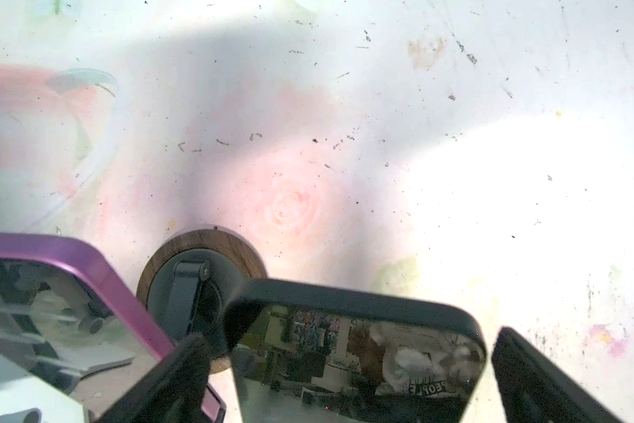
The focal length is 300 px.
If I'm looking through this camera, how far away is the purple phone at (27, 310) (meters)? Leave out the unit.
0.10

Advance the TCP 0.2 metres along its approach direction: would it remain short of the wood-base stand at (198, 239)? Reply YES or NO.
NO

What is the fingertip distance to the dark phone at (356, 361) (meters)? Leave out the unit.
0.02

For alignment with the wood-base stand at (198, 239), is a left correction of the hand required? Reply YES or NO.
YES

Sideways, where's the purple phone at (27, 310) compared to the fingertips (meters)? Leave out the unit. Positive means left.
+0.11

